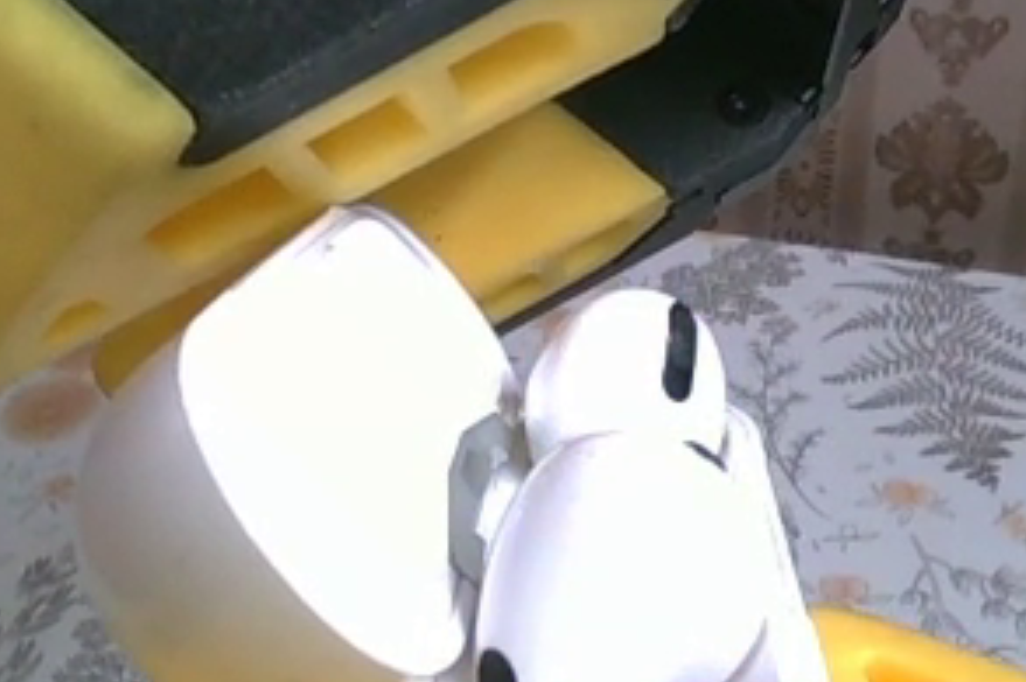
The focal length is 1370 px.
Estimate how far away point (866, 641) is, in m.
0.077
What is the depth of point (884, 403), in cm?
57.5
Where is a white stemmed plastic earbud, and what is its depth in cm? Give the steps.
Location: (632, 365)
Edge pixels: (531, 377), (724, 370)
Span in the image = √((724 − 531)² + (377 − 370)²) = 193 px
Actual span ≈ 1.2 cm
Depth = focal length × actual span / span in the image = 1370 × 1.2 / 193 = 8.5 cm
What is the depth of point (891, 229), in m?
0.736
